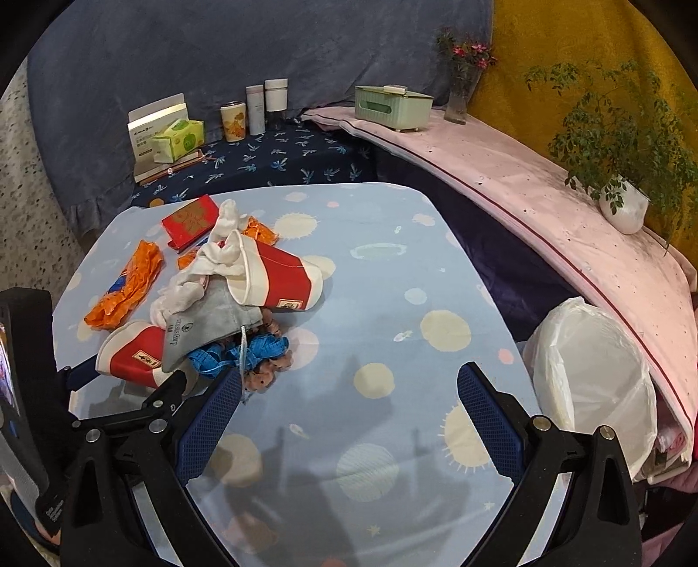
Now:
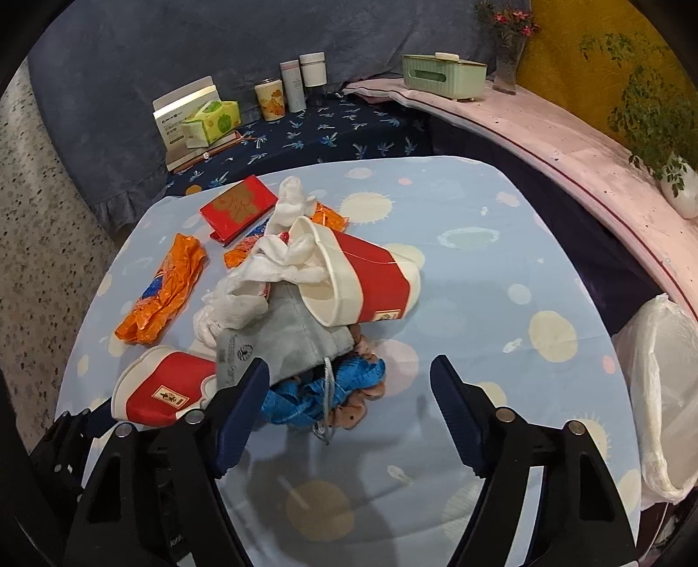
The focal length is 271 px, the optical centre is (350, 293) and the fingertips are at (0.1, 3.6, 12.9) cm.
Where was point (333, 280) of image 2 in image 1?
[247, 272]
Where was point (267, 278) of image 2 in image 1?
[205, 272]
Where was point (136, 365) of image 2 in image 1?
[119, 332]
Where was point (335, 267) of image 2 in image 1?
[250, 264]
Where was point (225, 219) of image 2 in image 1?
[181, 230]
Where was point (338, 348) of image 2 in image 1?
[251, 321]
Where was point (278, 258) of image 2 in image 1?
[213, 258]
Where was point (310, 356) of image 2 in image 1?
[231, 324]
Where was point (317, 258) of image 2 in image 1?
[241, 259]
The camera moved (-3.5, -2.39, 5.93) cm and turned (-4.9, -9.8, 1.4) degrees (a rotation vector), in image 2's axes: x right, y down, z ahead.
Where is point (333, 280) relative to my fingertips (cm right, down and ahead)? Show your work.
Same point in image 1: (247, 272)
Lens distortion: too large to triangulate
Depth ≈ 14.0 cm
Right of the camera = (x - centre x) · depth / focal length = (333 - 350) · 14.0 / 271 = -0.9 cm
Down from the camera = (y - centre y) · depth / focal length = (280 - 293) · 14.0 / 271 = -0.7 cm
Offset = (right, down, depth) - fingertips = (-0.9, -0.7, 14.0) - (0.1, 3.6, 12.9) = (-1.0, -4.3, 1.1) cm
Between the fingers? no
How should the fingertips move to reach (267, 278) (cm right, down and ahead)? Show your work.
Same point in image 1: (205, 272)
Lens distortion: too large to triangulate
Depth ≈ 16.5 cm
Right of the camera ≈ -5.3 cm
Down from the camera ≈ -0.9 cm
Offset = (right, down, depth) - fingertips = (-5.3, -0.9, 16.5) - (0.1, 3.6, 12.9) = (-5.4, -4.5, 3.6) cm
Between the fingers? no
